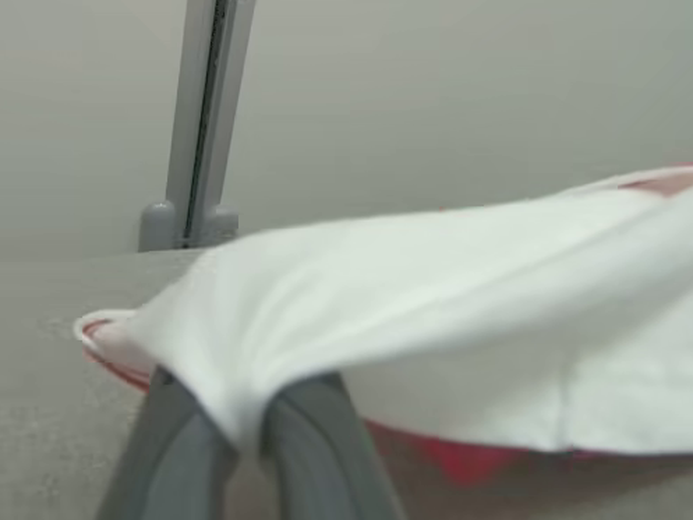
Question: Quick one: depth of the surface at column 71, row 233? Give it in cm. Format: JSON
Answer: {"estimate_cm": 67.4}

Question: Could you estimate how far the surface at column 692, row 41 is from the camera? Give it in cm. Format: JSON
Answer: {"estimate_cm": 92.0}

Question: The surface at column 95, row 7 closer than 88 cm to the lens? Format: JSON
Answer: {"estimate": true}

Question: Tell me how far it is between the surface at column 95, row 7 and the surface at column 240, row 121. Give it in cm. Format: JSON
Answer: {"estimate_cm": 18.2}

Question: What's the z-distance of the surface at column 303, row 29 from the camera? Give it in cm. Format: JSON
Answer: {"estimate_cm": 66.4}

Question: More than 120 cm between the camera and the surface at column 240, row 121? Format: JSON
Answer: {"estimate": false}

